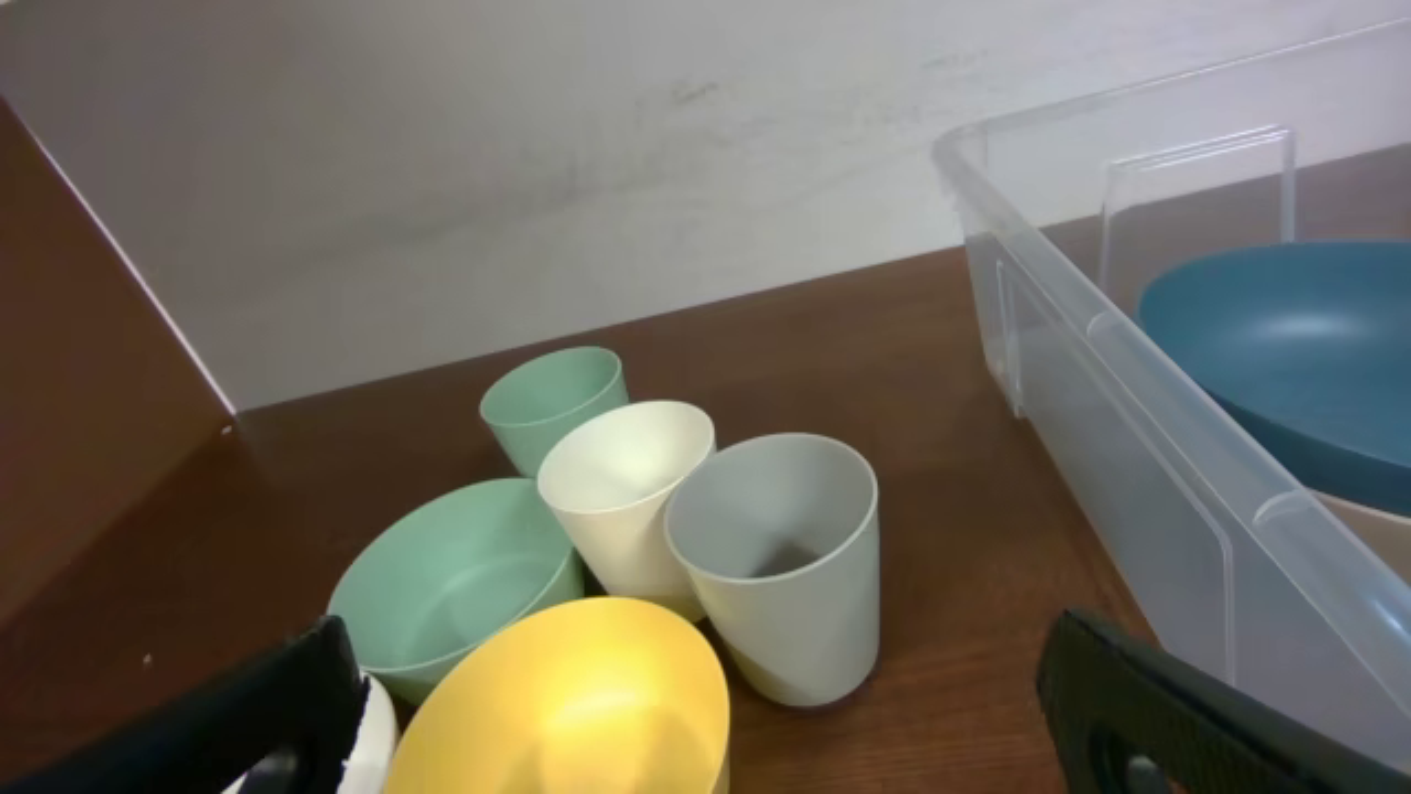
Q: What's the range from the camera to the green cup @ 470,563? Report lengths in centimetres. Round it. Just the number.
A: 38
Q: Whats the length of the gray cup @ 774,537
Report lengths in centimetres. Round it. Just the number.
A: 10
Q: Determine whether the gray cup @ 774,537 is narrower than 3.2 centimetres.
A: No.
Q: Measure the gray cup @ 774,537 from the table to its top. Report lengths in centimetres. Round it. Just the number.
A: 9
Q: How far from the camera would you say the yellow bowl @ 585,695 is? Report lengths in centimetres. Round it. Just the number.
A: 29
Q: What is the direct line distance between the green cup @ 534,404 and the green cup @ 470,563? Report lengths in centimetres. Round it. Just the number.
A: 9
